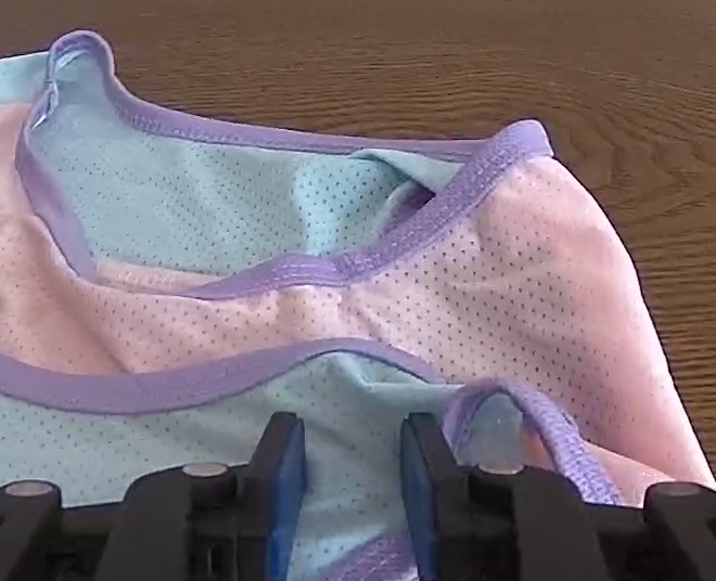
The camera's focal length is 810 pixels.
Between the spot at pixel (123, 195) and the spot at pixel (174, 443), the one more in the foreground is the spot at pixel (174, 443).
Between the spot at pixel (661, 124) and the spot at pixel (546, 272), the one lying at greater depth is the spot at pixel (661, 124).
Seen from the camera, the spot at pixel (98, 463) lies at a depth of 0.171 m.
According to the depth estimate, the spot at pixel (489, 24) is 0.314 m from the camera.
